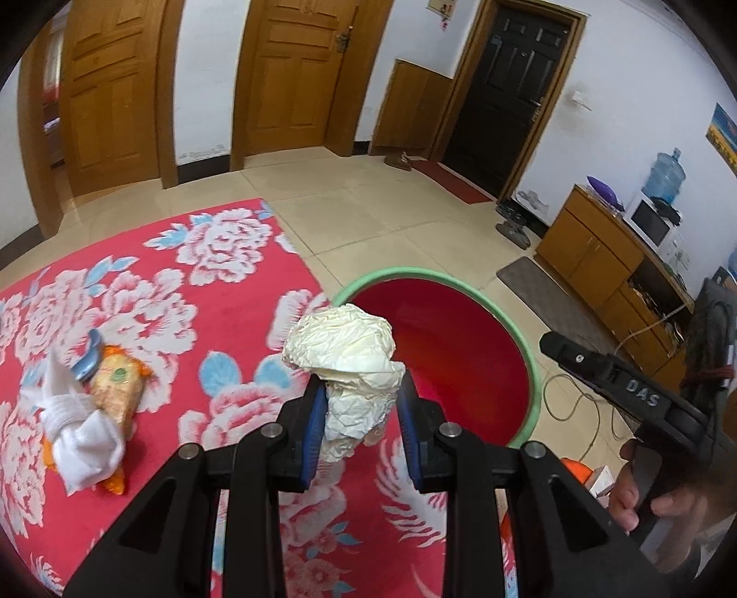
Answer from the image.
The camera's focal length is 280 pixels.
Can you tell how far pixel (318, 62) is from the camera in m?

1.47

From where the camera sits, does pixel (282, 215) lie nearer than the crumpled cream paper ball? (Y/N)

N.

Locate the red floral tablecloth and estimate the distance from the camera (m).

(193, 322), 0.21 m

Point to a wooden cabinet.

(594, 257)

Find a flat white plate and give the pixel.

Not in this picture.

